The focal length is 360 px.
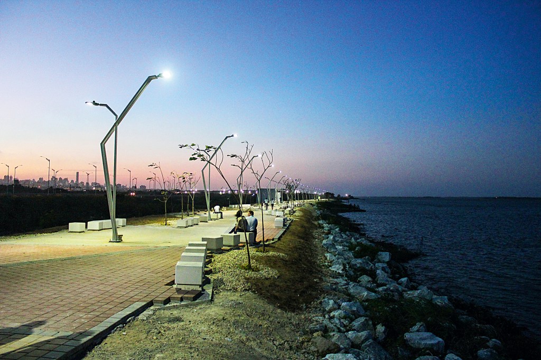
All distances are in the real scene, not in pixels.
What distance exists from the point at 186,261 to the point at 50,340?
3.43 metres

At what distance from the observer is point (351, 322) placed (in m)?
7.23

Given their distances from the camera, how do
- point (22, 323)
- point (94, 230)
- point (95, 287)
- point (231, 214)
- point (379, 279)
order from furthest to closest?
point (231, 214) → point (94, 230) → point (379, 279) → point (95, 287) → point (22, 323)

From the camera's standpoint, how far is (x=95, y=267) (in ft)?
29.6

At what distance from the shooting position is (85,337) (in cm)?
470

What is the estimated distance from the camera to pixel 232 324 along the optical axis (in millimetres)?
5934

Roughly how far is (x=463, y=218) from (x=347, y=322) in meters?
69.0

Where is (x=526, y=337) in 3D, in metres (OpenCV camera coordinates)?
(6.65, 4.10, 9.44)

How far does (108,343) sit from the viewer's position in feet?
15.8

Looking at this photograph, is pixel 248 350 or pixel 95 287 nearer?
pixel 248 350

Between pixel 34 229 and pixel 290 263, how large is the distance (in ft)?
66.3

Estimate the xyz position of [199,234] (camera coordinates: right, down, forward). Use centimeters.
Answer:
(-344, 264, 1756)

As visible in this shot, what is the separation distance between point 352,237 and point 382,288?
14242mm

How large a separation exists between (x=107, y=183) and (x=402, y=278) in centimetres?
1201

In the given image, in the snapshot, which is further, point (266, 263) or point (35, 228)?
point (35, 228)

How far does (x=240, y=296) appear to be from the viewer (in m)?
7.35

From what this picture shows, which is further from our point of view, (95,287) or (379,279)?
(379,279)

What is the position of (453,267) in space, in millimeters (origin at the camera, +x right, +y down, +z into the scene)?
(9686, 4654, 19219)

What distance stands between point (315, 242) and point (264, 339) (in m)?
16.0

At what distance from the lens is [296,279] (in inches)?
381

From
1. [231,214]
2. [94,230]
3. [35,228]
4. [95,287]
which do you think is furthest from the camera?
[231,214]

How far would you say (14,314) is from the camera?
5.50 m

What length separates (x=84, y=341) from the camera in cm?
457
